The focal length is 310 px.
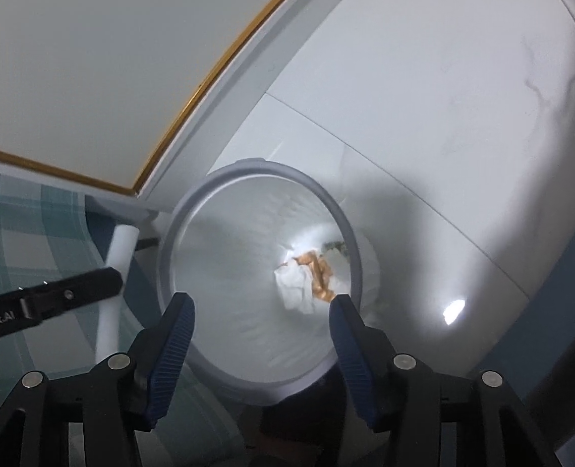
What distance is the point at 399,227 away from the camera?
16.40 inches

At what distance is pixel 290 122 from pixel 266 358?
37.6 cm

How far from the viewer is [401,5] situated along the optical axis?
42.8cm

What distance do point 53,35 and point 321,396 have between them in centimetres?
56.4

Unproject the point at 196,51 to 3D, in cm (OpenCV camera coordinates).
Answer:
(-12.8, -26.5, 38.2)

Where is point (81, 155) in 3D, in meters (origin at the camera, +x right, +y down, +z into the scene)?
(-0.290, -0.109, 0.359)

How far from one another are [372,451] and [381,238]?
32.1 cm

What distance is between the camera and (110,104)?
343 mm

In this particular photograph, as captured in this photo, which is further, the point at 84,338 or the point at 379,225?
the point at 379,225

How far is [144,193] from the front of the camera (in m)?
0.49

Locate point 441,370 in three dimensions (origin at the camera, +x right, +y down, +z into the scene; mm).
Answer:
(215, 189, 361)

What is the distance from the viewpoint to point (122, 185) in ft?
1.48

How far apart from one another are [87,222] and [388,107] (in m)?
0.52

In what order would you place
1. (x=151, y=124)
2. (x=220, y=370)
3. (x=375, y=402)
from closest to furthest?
(x=375, y=402) < (x=220, y=370) < (x=151, y=124)

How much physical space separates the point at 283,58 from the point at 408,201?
33.6 cm

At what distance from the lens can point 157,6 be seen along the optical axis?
0.945ft

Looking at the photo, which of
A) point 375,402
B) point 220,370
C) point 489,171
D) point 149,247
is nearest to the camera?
point 375,402

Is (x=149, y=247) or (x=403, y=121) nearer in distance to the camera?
(x=403, y=121)

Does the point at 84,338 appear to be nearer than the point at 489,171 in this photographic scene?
Yes

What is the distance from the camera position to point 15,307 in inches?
3.48

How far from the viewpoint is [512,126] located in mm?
347

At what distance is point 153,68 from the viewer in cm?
35.3

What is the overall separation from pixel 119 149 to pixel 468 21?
619mm
